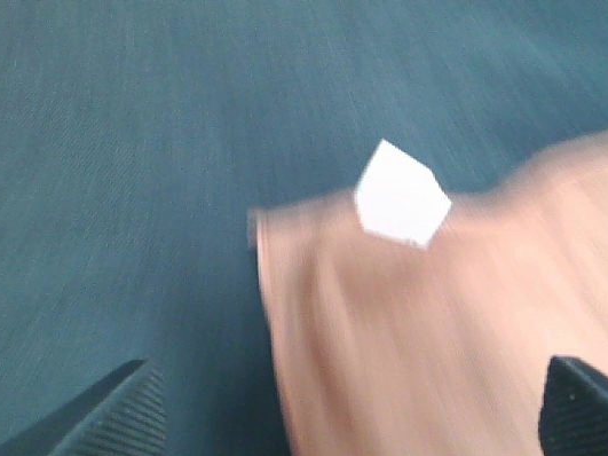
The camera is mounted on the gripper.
A gripper closing on the tag needs an opening of about 4.4 cm.
The range from the camera to the tag is 26.8 cm.
